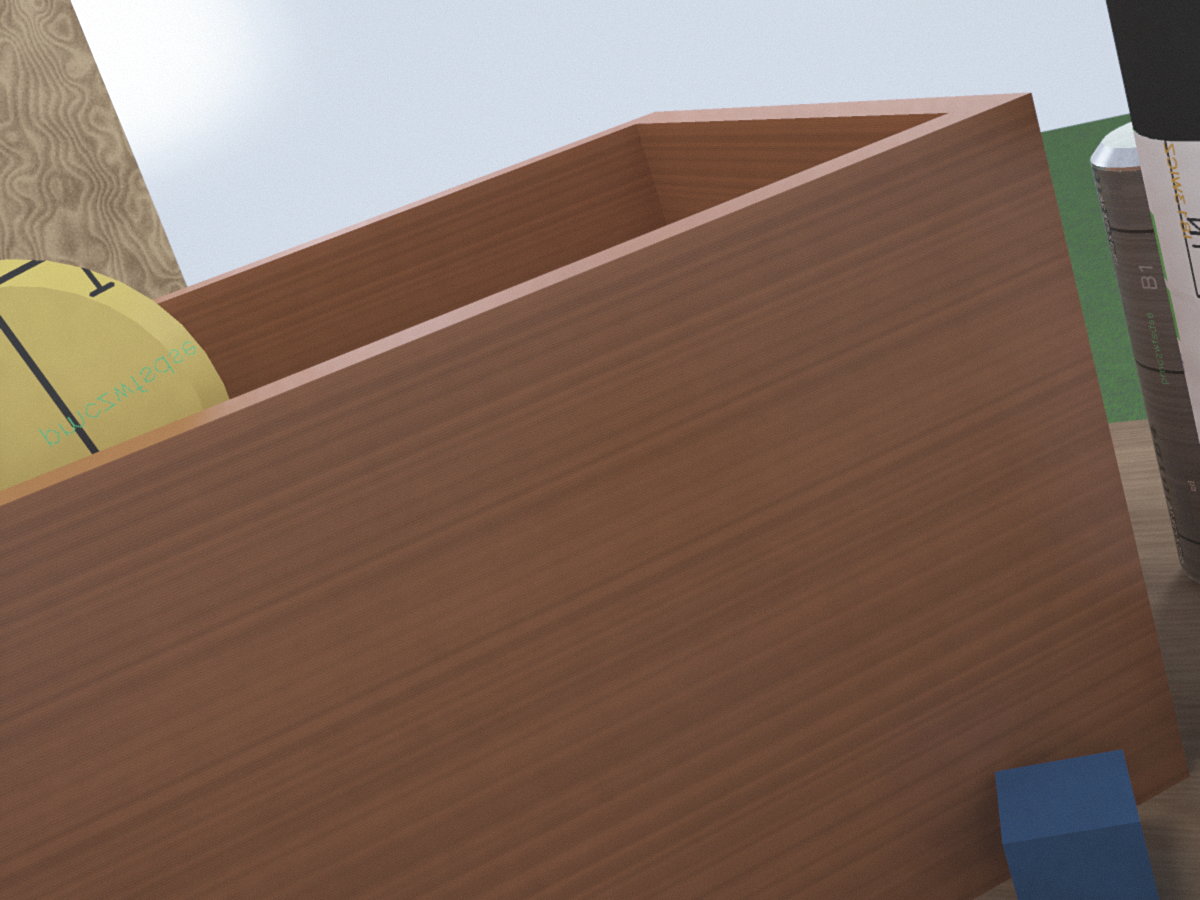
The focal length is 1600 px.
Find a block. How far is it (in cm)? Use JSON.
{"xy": [1074, 830], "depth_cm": 33.3}
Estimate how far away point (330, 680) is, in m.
0.302
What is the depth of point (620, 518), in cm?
31.8
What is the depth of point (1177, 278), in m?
0.340
